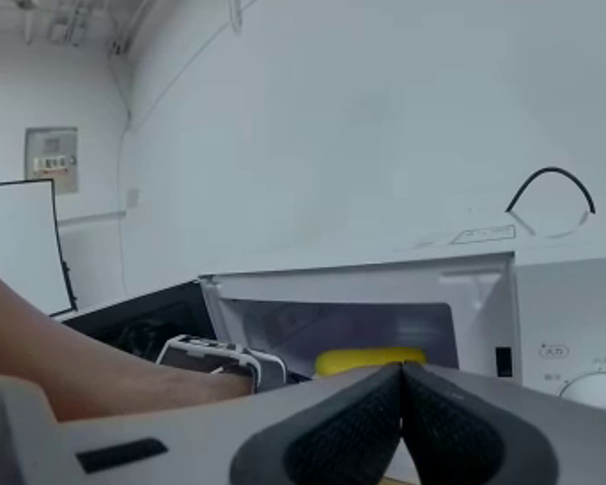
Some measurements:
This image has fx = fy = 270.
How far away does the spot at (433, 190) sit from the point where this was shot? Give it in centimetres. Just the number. 60.7
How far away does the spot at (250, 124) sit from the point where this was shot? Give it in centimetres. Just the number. 104.6
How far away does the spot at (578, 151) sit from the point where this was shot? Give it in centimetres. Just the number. 34.8
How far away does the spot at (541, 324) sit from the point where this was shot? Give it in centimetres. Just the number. 8.3
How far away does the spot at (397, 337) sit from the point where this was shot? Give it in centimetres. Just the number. 44.6
